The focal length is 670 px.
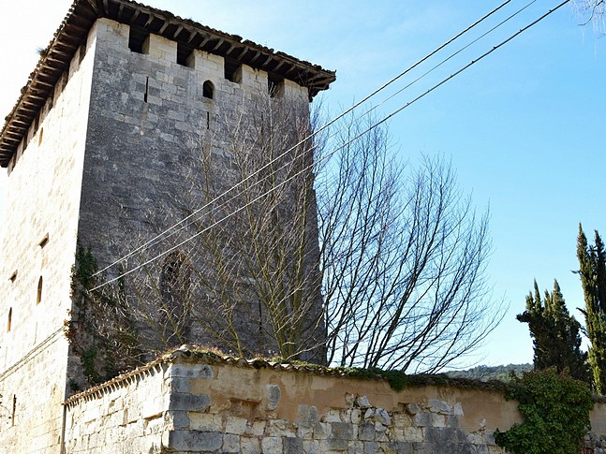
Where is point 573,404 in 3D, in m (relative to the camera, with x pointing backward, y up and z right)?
(-10.87, -2.92, 4.43)

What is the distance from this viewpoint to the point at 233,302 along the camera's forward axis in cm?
1247

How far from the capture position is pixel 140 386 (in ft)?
27.5

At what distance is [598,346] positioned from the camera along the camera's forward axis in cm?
1813

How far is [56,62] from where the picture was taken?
54.3 feet

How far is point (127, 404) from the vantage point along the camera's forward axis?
8.67m

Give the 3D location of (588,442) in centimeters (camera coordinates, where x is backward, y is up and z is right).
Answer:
(-1099, -357, 474)

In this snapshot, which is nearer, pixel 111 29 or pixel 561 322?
pixel 111 29

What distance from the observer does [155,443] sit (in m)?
7.67

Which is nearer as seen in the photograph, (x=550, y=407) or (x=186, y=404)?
(x=186, y=404)

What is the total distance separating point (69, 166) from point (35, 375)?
14.5ft

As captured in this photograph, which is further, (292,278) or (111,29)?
(111,29)

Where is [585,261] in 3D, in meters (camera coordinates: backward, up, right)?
(-19.43, -1.01, 8.27)

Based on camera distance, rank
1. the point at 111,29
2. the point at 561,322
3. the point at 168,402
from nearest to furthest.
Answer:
the point at 168,402
the point at 111,29
the point at 561,322

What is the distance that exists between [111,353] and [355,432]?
18.6ft

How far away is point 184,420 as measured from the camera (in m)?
7.52

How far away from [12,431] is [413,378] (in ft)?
31.4

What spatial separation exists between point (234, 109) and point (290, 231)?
4.84 m

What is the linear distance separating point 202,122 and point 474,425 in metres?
9.04

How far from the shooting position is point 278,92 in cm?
1678

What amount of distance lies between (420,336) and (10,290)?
433 inches

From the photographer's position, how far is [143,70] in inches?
591

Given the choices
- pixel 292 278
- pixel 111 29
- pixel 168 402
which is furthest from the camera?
pixel 111 29
